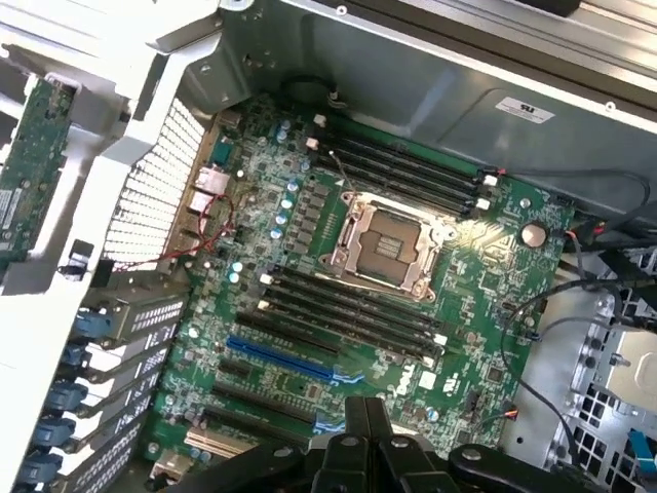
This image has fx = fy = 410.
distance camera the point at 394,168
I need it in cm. about 34.1 centimetres
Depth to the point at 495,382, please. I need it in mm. about 338 millimetres
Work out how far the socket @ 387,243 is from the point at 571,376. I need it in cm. about 20.3 centimetres
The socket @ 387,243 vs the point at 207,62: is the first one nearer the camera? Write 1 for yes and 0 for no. 0
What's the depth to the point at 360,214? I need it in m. about 0.338 metres
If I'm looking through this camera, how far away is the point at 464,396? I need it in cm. about 33.8 centimetres
